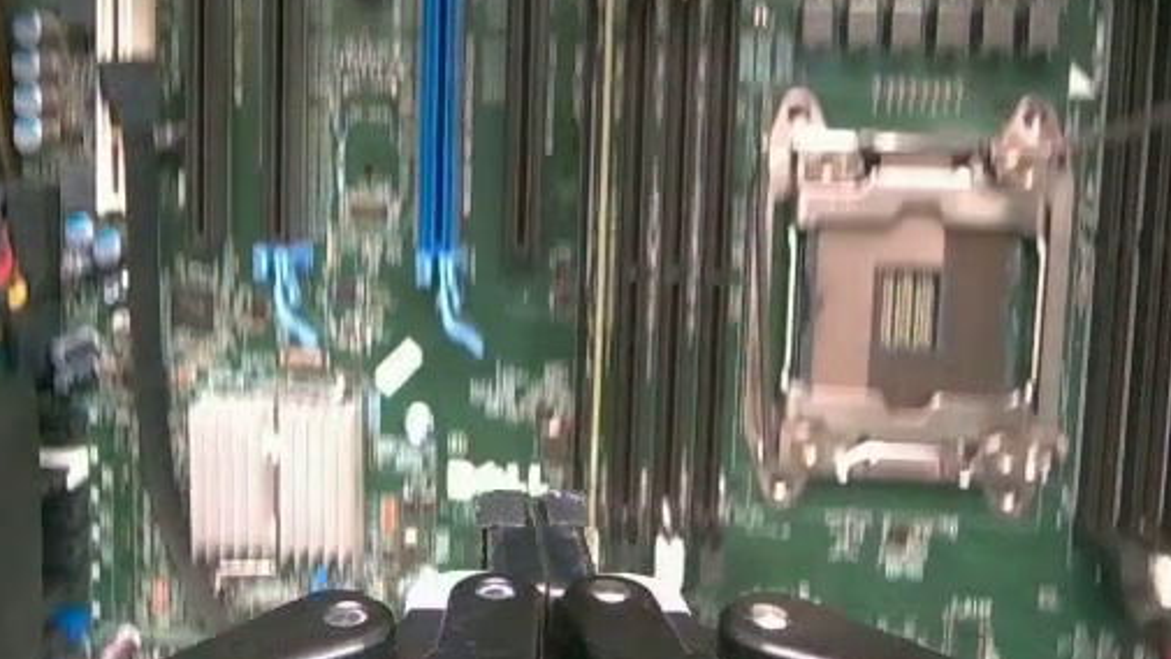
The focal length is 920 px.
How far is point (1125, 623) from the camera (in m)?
0.23
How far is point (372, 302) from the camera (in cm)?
23.9
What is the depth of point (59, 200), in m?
0.24
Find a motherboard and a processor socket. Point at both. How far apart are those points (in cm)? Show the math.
Motherboard: at (638, 87), depth ≈ 22.6 cm
Processor socket: at (910, 251), depth ≈ 22.2 cm
Gap across the image ≈ 7.7 cm
Depth gap = 22.6 − 22.2 = 0.4 cm
Total distance = √(gap across the image² + depth gap²) = √(7.7² + 0.4²) = 7.7 cm
